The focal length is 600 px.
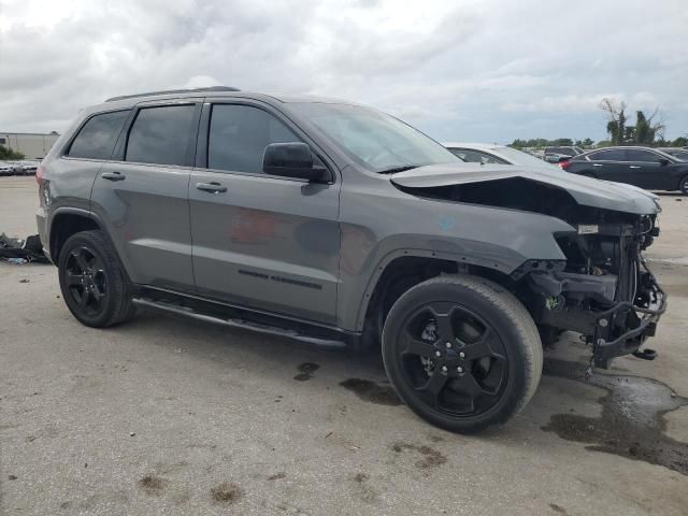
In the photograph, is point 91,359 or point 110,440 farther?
point 91,359

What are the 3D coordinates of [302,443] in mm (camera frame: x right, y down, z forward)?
(-214, 959, 3119)

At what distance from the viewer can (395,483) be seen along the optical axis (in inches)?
109

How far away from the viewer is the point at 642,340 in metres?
3.23

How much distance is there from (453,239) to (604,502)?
54.5 inches

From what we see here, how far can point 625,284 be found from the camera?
3.22 metres

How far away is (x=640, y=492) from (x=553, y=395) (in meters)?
1.14

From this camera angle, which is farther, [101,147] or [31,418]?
[101,147]

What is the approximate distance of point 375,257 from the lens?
11.0 feet

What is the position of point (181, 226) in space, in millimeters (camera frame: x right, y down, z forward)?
(-1123, -219, 4156)

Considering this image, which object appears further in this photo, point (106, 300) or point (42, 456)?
point (106, 300)

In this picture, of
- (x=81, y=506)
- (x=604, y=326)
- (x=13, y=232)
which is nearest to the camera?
(x=81, y=506)

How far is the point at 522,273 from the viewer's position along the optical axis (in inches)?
117

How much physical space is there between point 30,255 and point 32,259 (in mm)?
63

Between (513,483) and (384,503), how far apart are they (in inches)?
25.0

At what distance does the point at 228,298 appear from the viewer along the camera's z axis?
4066mm

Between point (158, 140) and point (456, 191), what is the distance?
2.35 meters

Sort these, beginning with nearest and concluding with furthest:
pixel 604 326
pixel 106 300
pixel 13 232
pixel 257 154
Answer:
pixel 604 326, pixel 257 154, pixel 106 300, pixel 13 232

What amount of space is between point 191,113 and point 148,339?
1821mm

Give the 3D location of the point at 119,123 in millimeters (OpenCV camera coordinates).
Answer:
(-1764, -1062, 4746)

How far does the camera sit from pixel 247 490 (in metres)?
2.68

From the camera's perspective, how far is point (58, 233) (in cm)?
506

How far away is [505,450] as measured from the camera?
309 cm
